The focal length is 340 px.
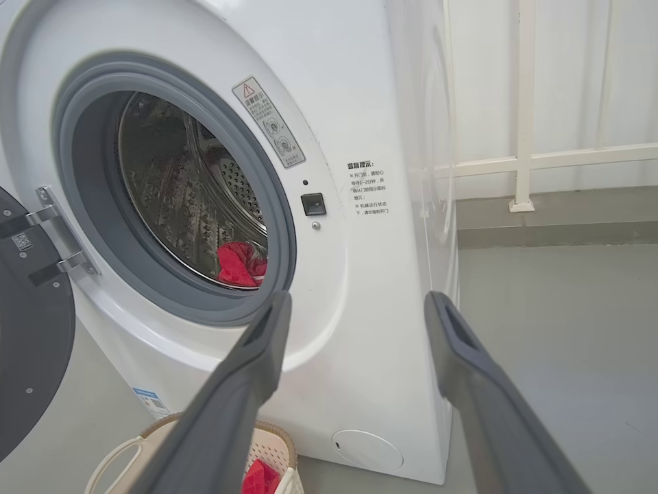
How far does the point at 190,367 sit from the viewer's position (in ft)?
1.673

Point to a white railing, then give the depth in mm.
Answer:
(525, 102), 844 mm

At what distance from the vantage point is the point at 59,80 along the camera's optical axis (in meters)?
0.354

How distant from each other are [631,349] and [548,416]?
235 mm

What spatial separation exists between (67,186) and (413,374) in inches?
18.81

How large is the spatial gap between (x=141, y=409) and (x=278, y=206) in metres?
0.680

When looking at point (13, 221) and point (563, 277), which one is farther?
point (563, 277)

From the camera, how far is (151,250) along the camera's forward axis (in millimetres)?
530

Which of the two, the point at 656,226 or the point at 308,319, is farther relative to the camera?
the point at 656,226

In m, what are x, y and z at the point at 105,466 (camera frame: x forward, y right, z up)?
(0.482, -0.320, -0.315)

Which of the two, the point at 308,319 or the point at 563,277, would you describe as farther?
the point at 563,277

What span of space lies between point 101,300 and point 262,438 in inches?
12.66

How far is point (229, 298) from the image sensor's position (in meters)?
0.507

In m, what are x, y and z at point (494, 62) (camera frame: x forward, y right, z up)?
(0.842, 0.432, 0.481)

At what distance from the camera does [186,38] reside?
28.1 centimetres

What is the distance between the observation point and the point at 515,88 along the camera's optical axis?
2.798 feet

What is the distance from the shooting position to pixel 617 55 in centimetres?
75.6

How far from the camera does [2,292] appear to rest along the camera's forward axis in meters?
0.417
